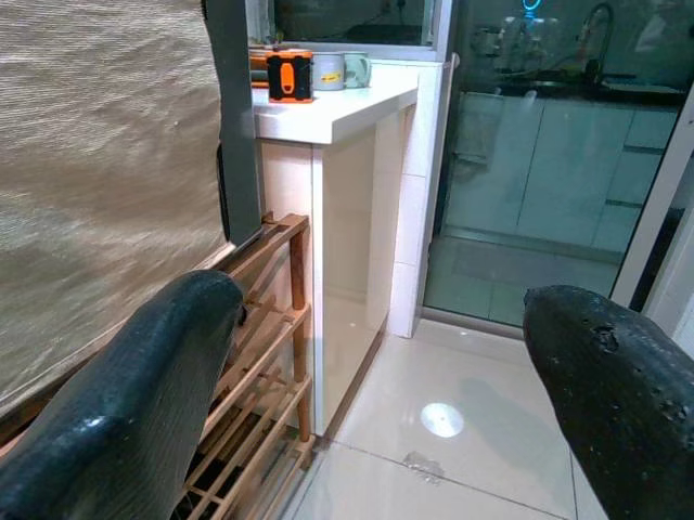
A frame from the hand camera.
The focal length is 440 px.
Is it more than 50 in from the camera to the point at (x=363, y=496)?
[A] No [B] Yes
[A]

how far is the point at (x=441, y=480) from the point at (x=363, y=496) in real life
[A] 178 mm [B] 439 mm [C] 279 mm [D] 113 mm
[A]

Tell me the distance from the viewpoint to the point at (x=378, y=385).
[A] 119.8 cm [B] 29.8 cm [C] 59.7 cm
[A]

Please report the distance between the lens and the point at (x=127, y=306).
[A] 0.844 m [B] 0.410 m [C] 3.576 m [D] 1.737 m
[B]

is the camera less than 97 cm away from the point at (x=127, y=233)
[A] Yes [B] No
[A]

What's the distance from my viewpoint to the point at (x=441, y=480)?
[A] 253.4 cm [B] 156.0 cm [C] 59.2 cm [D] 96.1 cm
[D]

